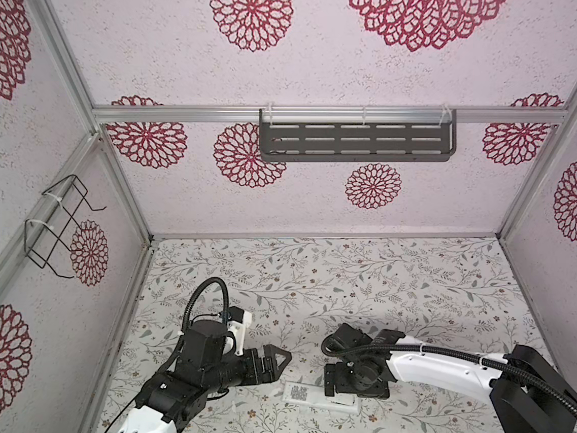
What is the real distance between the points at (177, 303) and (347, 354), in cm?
57.4
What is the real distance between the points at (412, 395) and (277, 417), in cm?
32.3
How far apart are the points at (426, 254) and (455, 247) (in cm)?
10.6
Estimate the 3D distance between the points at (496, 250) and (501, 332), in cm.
31.8
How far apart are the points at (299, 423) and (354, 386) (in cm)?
18.5
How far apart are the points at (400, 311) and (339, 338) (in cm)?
40.0
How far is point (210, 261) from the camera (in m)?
1.175
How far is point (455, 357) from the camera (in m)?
0.544
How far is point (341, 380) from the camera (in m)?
0.788
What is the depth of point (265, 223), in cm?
125.1
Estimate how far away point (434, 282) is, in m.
1.123
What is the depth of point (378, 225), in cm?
126.6
